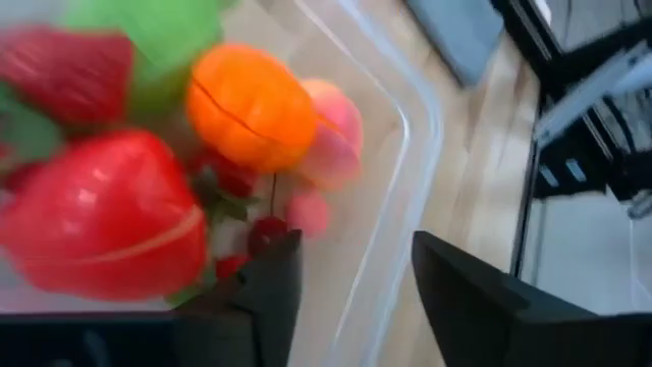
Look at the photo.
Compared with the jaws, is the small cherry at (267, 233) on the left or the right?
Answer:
left
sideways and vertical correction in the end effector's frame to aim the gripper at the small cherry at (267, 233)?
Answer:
left 0.041 metres and down 0.024 metres
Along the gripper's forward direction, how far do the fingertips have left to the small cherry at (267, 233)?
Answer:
0.053 metres
